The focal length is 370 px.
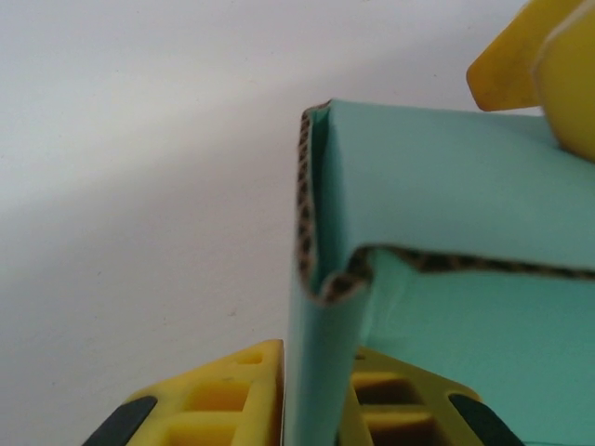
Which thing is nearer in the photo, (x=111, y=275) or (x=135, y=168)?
(x=111, y=275)

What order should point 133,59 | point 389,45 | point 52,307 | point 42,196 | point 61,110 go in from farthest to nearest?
1. point 389,45
2. point 133,59
3. point 61,110
4. point 42,196
5. point 52,307

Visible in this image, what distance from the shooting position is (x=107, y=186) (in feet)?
0.519

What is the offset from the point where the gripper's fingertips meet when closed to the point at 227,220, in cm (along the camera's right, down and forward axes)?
(-3.0, -3.6, 6.1)

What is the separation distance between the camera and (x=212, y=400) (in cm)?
7.2

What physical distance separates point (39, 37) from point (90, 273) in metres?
0.173

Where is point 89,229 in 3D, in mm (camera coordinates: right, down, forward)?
(-82, 3, 144)

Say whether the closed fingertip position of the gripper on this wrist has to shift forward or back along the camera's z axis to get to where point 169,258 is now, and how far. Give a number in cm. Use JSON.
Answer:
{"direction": "forward", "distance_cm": 4.8}

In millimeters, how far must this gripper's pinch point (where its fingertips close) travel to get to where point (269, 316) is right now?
40

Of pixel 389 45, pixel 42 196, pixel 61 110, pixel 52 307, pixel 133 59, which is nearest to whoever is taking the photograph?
pixel 52 307

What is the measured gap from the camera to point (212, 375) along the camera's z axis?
7.1 centimetres

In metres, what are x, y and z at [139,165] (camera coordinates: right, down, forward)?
(-0.071, -0.026, 0.167)

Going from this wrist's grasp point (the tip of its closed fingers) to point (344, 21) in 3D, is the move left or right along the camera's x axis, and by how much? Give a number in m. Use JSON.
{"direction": "right", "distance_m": 0.035}

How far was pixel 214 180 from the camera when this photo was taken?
167 mm

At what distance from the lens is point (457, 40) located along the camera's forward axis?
27.4 centimetres

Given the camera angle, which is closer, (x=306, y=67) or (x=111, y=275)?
(x=111, y=275)

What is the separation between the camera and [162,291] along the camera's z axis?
133 mm

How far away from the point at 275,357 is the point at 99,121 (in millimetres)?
160

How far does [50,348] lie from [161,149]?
0.097m

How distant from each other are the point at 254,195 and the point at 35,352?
0.319 feet

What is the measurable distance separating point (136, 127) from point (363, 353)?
158 millimetres

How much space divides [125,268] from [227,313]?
4.3 centimetres

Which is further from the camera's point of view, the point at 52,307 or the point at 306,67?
the point at 306,67

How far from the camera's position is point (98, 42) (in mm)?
221

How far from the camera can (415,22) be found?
28.4 cm

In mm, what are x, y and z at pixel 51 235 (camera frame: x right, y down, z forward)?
(-95, 5, 141)

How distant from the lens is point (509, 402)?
0.080 meters
